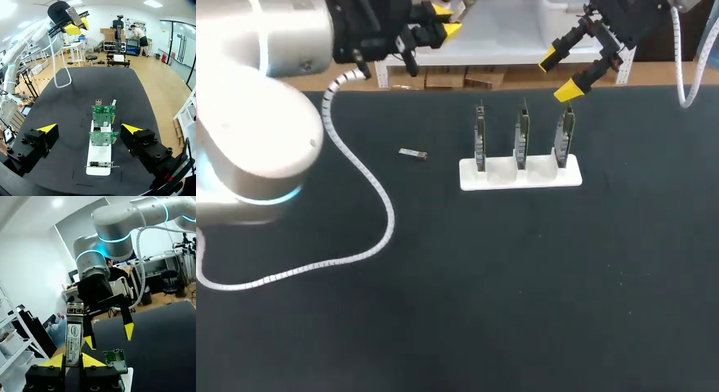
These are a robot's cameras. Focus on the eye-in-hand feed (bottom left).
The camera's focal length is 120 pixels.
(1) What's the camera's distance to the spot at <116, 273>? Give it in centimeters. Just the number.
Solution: 202.5
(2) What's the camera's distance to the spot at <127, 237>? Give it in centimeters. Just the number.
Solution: 31.3
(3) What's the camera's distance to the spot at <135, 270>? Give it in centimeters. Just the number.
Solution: 247.2
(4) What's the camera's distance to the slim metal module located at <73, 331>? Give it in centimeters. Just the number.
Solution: 9.2
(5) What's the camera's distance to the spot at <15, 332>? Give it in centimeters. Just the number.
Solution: 116.0
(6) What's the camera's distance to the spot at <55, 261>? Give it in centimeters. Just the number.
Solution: 307.0
